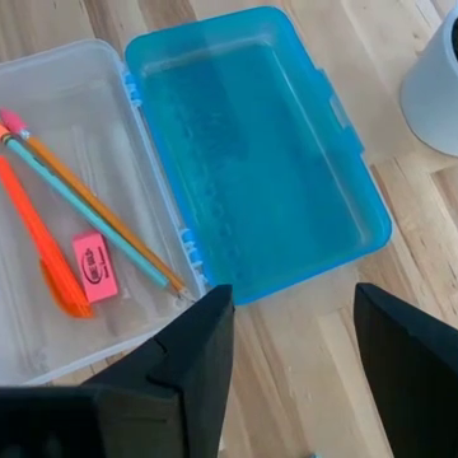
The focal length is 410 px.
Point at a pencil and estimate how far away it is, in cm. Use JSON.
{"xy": [88, 210], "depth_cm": 28.8}
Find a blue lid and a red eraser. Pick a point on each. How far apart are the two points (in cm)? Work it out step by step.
Blue lid: at (253, 154), depth ≈ 32.4 cm
Red eraser: at (96, 270), depth ≈ 27.7 cm
Offset across the image ≈ 13.7 cm
Depth offset = 32.4 − 27.7 = 4.7 cm
Total distance = √(offset across the image² + depth offset²) = √(13.7² + 4.7²) = 14.5 cm
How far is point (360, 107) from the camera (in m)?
0.350
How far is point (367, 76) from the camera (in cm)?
36.0
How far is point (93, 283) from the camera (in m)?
0.274
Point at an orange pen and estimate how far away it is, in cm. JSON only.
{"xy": [47, 242], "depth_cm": 28.0}
